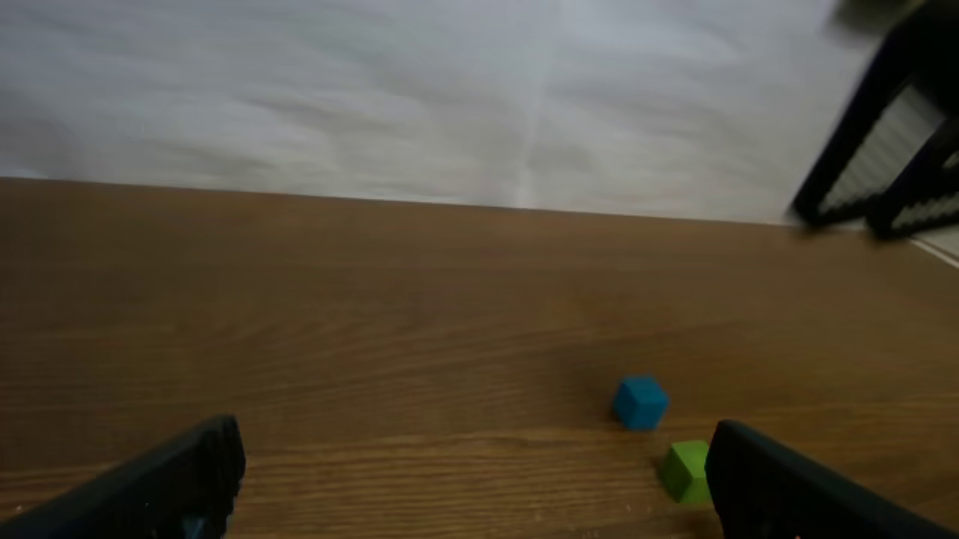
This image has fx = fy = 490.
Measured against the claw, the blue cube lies right.
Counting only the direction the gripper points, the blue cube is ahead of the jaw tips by 201 millimeters.
